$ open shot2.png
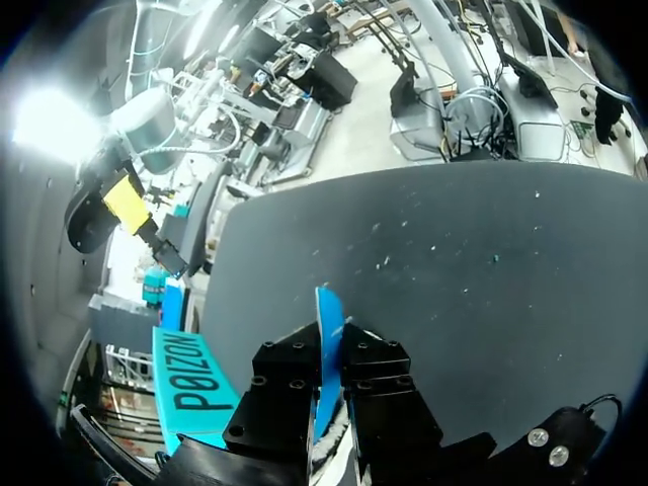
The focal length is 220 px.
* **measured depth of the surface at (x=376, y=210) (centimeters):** 21
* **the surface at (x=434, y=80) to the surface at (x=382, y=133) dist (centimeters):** 84
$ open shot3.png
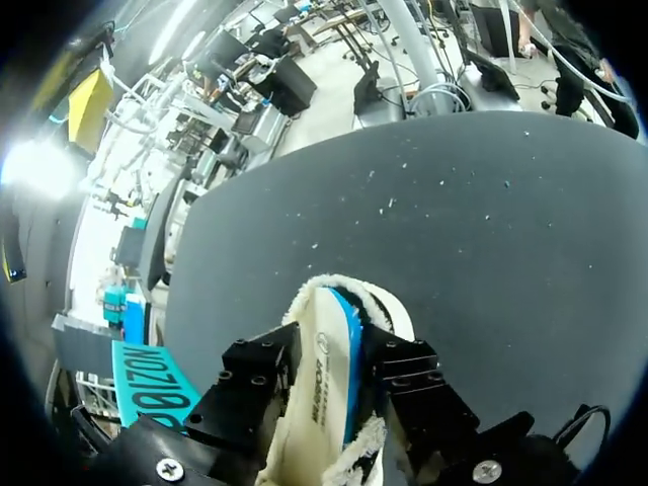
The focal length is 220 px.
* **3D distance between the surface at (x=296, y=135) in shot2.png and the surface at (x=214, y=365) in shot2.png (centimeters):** 179
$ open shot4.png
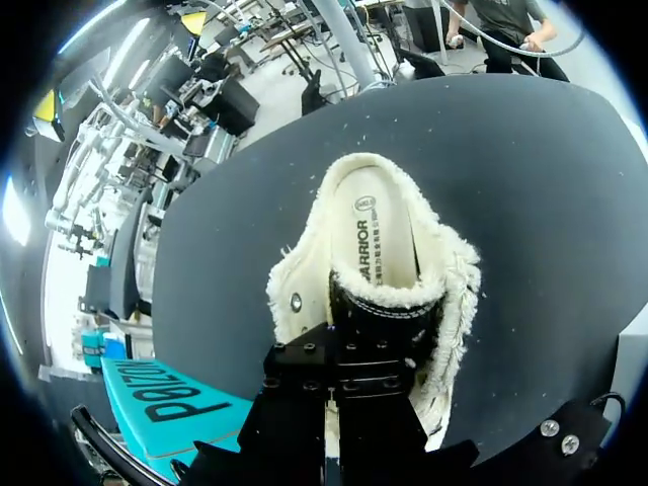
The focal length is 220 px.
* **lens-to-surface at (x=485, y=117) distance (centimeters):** 16
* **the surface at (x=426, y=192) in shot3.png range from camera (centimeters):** 14
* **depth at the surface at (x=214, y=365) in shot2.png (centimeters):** 38
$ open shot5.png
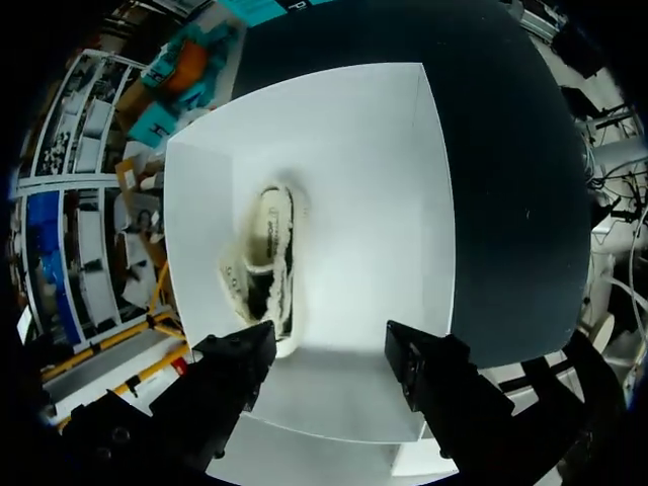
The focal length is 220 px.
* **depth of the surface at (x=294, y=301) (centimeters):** 28
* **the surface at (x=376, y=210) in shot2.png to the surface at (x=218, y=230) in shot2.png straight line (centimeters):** 294
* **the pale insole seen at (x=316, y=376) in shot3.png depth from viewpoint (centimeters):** 11
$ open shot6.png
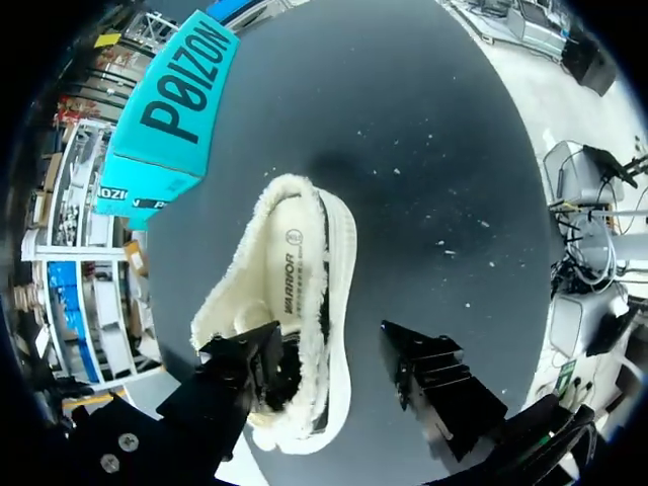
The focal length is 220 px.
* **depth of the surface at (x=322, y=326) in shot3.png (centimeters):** 11
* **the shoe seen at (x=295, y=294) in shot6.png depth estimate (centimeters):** 16
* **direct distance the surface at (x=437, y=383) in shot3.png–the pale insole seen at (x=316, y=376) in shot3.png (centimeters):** 7
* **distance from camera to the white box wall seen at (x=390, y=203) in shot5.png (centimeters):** 27
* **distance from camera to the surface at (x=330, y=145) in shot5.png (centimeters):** 27
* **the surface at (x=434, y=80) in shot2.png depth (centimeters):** 48
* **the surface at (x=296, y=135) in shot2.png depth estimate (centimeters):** 166
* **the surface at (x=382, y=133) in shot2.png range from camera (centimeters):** 129
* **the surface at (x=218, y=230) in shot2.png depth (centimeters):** 267
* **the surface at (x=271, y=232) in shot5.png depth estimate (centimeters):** 28
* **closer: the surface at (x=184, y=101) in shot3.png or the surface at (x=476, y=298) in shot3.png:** surface at (x=476, y=298) in shot3.png
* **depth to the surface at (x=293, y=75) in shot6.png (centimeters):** 21
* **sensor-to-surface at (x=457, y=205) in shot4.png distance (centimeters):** 16
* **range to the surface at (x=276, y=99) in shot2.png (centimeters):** 195
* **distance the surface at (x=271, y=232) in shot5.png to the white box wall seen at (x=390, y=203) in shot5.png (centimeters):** 16
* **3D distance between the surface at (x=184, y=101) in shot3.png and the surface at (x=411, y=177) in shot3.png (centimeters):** 213
